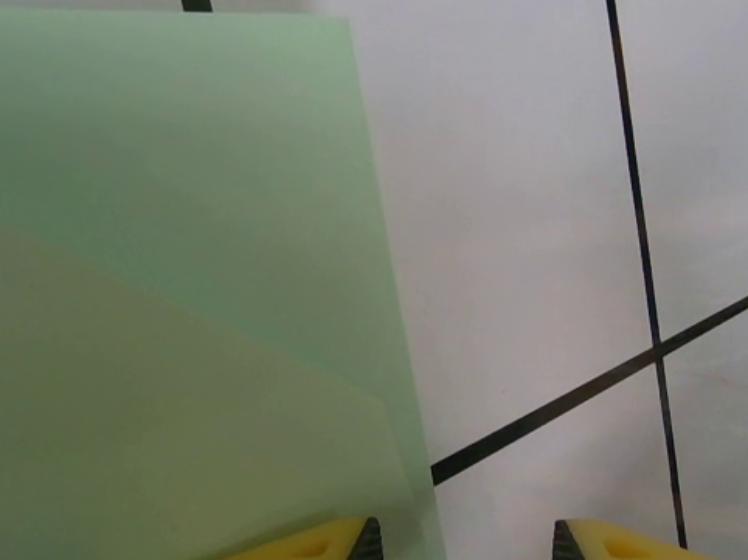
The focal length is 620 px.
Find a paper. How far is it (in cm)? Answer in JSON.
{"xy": [166, 289], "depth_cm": 7.8}
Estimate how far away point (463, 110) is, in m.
0.113
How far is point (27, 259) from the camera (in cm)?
6.9
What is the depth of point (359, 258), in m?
0.097
